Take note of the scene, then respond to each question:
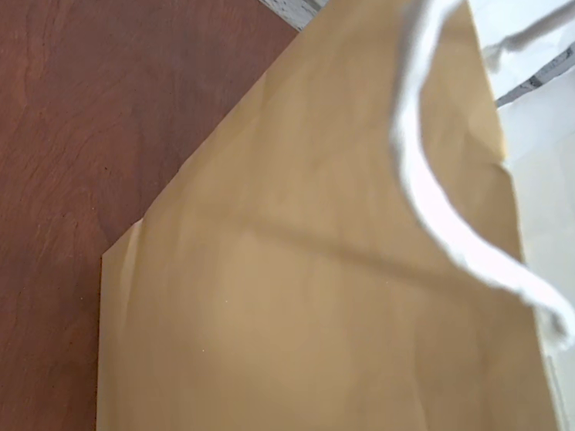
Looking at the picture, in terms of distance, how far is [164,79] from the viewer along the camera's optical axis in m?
0.45

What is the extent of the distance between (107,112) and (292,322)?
28.7 cm

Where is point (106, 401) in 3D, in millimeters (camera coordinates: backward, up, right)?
(-286, -104, -109)

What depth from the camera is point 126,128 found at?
40.3cm

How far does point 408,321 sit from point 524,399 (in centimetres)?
3.4

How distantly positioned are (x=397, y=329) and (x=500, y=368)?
1.14 inches

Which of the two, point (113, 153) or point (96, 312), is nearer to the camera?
point (96, 312)

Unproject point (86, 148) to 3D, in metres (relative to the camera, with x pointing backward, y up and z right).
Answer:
(-0.370, 0.046, -0.150)

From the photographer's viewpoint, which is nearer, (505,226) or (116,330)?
(505,226)

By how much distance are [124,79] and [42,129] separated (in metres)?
0.09

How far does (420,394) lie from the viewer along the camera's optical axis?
0.13m

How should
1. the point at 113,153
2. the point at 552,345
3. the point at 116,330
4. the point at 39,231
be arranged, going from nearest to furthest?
1. the point at 552,345
2. the point at 116,330
3. the point at 39,231
4. the point at 113,153

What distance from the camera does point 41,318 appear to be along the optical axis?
11.57 inches

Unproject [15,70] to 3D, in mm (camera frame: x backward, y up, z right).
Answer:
(-357, 98, -197)

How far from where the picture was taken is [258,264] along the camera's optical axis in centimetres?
19.3

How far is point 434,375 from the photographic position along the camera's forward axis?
131 mm

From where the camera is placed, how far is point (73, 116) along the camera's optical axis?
0.37m

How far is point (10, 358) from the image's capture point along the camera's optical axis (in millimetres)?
272

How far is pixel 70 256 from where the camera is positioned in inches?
12.77

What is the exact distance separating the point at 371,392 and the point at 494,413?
0.113ft

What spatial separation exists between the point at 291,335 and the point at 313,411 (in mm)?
25

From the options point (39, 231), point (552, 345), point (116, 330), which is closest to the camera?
point (552, 345)

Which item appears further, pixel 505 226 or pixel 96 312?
pixel 96 312
